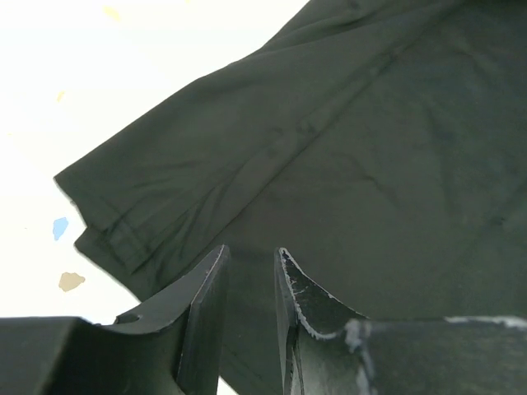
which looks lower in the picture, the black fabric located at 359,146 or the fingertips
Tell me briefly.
In the picture, the fingertips appear lower than the black fabric located at 359,146.

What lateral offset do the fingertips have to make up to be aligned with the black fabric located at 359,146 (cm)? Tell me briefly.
Should be 8.1 centimeters right.

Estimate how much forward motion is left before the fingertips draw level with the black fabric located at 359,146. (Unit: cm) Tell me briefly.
Roughly 12.1 centimeters ahead of the tips.

